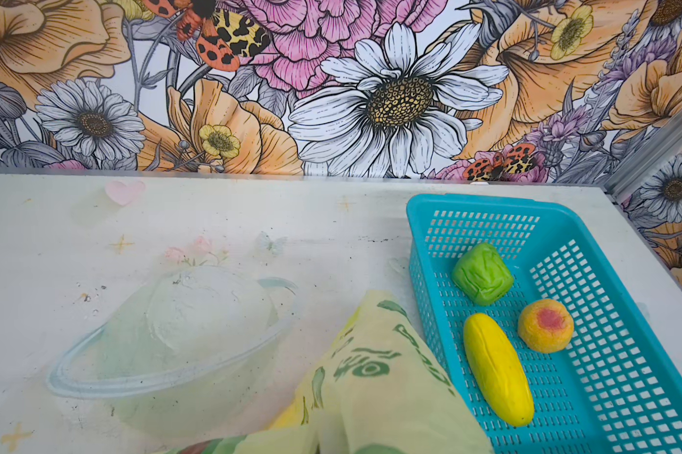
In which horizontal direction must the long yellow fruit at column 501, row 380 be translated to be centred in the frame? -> left
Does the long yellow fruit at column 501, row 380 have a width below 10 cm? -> yep
